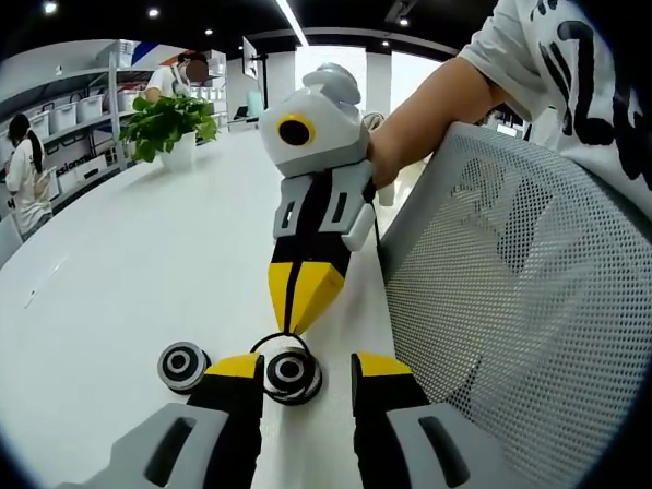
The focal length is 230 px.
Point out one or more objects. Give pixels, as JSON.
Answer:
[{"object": "ring", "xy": [267, 341]}]

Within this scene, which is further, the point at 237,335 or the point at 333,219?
the point at 237,335

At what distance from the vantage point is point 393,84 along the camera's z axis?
166.00 inches

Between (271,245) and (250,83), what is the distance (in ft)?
17.834

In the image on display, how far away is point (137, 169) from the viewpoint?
81.6 cm

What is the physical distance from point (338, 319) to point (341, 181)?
11.8 centimetres

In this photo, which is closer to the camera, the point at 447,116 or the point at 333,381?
the point at 333,381

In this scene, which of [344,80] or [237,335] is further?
[237,335]

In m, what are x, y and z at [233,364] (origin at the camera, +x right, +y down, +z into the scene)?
(-0.041, 0.053, 0.087)

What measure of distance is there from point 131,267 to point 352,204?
30.6cm

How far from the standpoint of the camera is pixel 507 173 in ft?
0.501

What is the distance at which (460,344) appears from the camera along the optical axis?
14.8cm

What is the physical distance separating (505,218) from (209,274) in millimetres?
302

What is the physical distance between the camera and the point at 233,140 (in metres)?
1.174

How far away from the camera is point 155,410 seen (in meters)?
0.104

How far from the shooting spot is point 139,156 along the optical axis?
55.3 centimetres

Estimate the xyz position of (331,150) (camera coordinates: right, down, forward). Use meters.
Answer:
(0.004, -0.070, 0.162)

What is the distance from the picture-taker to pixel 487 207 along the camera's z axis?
6.71 inches
